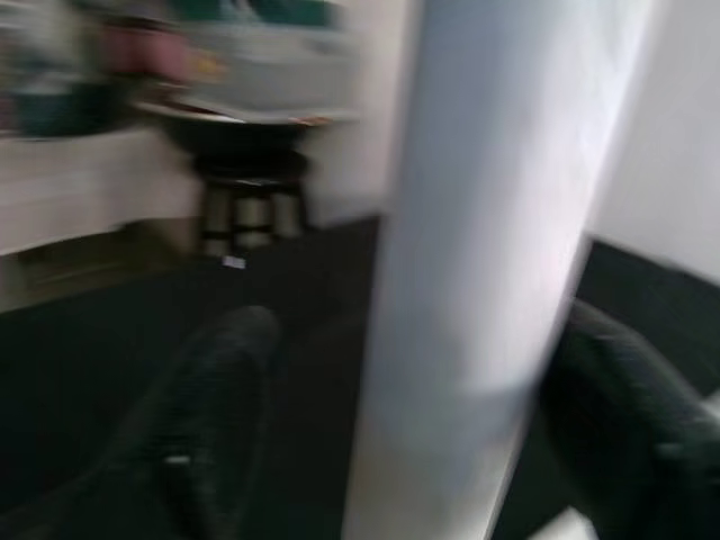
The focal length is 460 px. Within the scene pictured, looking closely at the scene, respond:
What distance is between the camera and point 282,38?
79.5cm

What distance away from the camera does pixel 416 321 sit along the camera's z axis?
0.071m

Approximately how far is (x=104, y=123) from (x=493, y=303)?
887 millimetres

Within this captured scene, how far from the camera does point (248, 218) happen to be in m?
0.943

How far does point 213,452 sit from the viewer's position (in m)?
0.063

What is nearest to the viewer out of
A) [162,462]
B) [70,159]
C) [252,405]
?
[162,462]

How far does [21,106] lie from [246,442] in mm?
883

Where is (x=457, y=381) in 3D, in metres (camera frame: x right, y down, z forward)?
(0.015, 0.018, 0.072)

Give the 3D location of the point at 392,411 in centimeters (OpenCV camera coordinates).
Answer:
(0.5, 2.5, 7.9)

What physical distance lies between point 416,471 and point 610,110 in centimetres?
6.5

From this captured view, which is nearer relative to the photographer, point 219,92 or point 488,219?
point 488,219

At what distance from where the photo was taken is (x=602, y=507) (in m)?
0.069

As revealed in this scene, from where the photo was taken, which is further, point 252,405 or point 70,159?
point 70,159

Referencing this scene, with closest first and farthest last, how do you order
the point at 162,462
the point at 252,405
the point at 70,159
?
the point at 162,462, the point at 252,405, the point at 70,159

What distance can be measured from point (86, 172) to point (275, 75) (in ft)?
1.194

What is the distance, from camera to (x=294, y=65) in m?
0.811

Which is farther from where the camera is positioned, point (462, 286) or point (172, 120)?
point (172, 120)

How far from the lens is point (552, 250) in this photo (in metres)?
0.065

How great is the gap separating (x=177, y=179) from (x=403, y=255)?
873 mm

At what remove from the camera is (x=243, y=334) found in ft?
0.275

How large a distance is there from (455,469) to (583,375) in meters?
0.027

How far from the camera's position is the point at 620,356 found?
0.071 meters

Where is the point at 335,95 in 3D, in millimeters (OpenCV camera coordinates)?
(-48, -328, 879)
